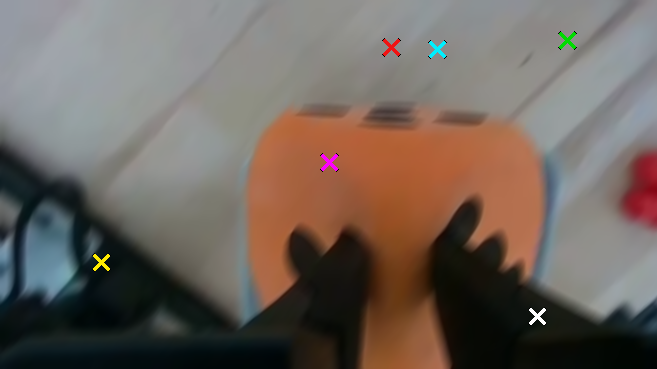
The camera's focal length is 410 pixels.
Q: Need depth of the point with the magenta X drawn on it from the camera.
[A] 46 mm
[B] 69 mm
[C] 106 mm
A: [C] 106 mm
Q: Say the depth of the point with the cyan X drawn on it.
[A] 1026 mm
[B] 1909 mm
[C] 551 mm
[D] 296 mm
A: [D] 296 mm
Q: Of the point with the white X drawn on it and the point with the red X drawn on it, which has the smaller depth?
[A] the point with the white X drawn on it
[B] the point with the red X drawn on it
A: [A] the point with the white X drawn on it
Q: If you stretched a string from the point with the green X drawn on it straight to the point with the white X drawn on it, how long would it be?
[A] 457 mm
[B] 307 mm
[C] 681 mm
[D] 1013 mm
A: [B] 307 mm
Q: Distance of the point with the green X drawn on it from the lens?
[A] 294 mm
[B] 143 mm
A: [A] 294 mm
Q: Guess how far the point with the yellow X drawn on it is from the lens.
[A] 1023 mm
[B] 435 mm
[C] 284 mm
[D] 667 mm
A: [C] 284 mm
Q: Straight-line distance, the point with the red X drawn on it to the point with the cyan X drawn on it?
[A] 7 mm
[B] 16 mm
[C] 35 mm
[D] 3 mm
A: [C] 35 mm
